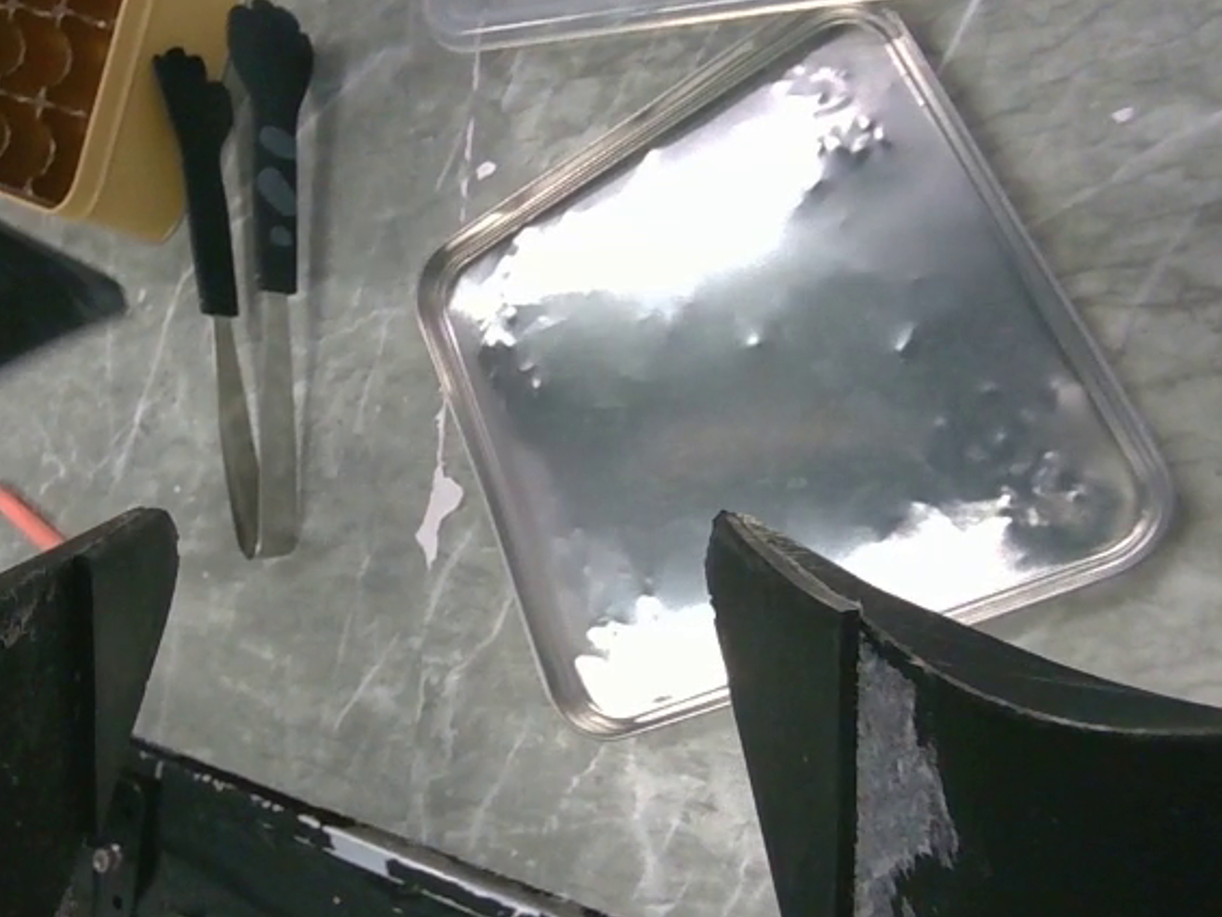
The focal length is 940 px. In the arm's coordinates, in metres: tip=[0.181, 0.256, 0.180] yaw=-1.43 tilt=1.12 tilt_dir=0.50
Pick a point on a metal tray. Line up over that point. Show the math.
Metal tray: at (753, 327)
Spot straight below the gripper: (784, 541)
Error right in the image ≈ -0.007 m
Error up in the image ≈ 0.067 m
Image right, in the arm's axes = (cos(yaw), sin(yaw)) = (cos(-1.43), sin(-1.43)) = (0.140, -0.990)
Image up, in the arm's axes = (-sin(yaw), cos(yaw)) = (0.990, 0.140)
Move = error right * image right + error up * image up = -0.007 * (0.140, -0.990) + 0.067 * (0.990, 0.140) = (0.065, 0.016) m
Goal = tip + move = (0.181, 0.256) + (0.065, 0.016) = (0.246, 0.272) m
Length of the move = sqrt(0.065^2 + 0.016^2) = 0.067 m
Lined up before moving (within 0.02 m)? 0.067 >= 0.02, so no
